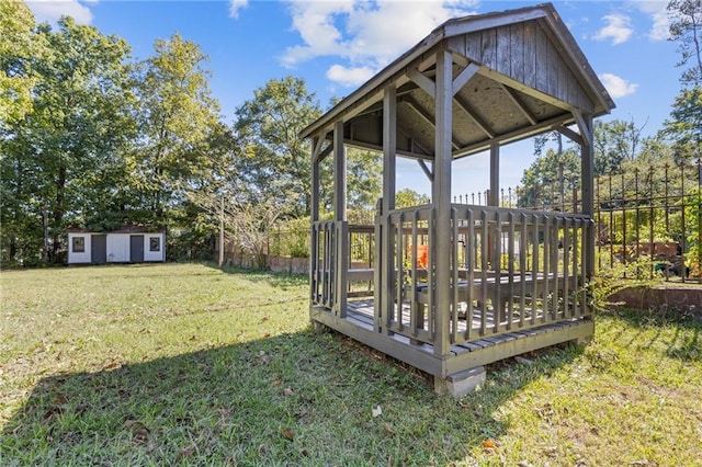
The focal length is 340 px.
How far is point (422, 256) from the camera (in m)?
5.61
